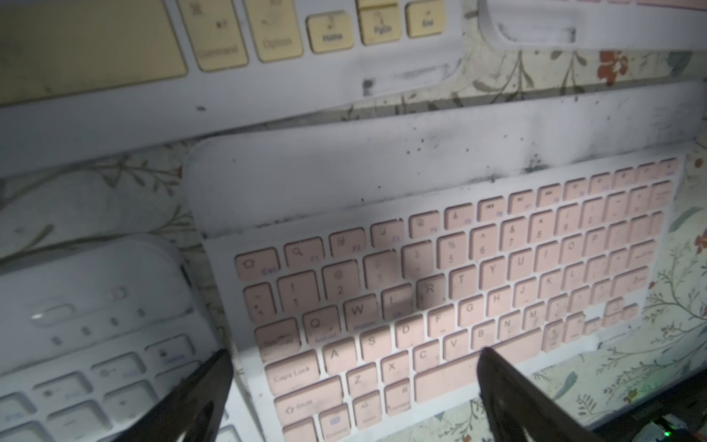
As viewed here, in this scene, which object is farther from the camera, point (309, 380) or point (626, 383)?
point (626, 383)

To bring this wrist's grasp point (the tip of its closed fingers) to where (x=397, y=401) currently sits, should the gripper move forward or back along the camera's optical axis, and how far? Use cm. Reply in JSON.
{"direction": "forward", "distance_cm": 3.4}

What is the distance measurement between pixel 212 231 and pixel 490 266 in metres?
0.124

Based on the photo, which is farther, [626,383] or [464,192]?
[626,383]

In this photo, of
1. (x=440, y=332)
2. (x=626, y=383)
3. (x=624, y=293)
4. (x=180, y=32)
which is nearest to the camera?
(x=180, y=32)

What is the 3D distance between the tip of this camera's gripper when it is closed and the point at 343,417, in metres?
0.050

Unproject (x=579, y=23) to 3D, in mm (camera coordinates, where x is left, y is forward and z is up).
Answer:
(-91, 99, 74)

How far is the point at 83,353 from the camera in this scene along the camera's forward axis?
8.6 cm

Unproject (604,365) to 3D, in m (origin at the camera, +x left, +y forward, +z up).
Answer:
(-0.188, 0.184, -0.101)

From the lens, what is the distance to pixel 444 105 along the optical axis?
9.7 centimetres

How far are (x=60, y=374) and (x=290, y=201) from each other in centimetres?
9.8

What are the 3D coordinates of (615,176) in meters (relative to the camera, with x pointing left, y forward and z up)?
(-0.139, 0.131, 0.022)

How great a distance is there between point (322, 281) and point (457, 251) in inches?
2.50

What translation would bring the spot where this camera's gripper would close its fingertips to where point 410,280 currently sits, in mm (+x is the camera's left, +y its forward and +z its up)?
(-26, 17, 25)

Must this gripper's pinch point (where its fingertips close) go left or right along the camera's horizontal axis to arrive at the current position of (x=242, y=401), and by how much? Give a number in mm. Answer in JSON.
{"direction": "left", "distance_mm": 49}

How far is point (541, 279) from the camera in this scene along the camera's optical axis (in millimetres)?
136

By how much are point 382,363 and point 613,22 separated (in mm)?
172

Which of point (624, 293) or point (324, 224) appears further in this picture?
point (624, 293)

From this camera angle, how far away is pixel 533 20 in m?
0.092

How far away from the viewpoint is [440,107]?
0.097 m

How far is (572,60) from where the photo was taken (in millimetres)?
107

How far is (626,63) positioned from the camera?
115 millimetres

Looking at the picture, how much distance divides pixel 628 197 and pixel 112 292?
24.4 centimetres

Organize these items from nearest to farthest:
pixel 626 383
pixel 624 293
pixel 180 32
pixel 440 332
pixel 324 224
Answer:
pixel 180 32, pixel 324 224, pixel 440 332, pixel 624 293, pixel 626 383

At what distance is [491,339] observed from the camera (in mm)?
138

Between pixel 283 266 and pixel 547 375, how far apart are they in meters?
0.191

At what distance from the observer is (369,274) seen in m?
0.106
